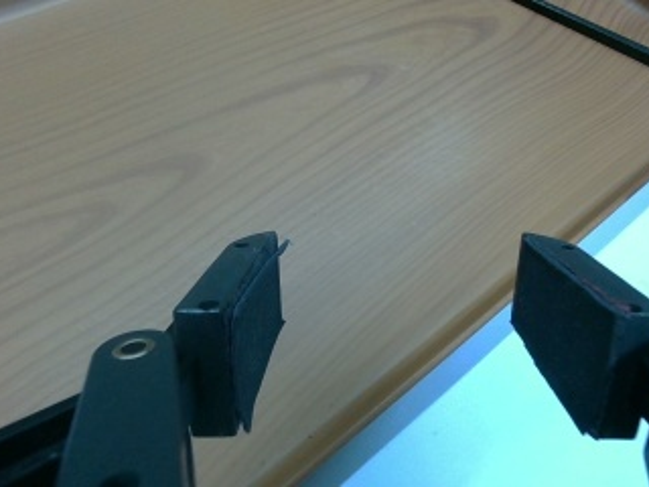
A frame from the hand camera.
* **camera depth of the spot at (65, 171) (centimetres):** 19
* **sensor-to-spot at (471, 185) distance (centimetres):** 18
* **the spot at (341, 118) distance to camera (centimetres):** 20
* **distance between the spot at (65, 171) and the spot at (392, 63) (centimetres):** 16
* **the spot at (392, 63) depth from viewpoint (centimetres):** 22
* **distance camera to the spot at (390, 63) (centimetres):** 22
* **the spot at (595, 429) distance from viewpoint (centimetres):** 7
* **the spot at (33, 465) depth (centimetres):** 6
